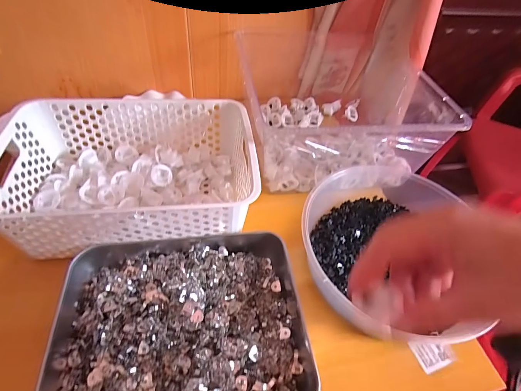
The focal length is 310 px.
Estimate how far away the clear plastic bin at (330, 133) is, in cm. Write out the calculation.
Edges: (251, 116), (469, 116)
Actual size ≈ 40.1 cm
Size in the image = 469 − 251 = 218 px
Depth = focal length × actual size ÷ size in the image = 310 × 40.1 ÷ 218 = 57.0 cm
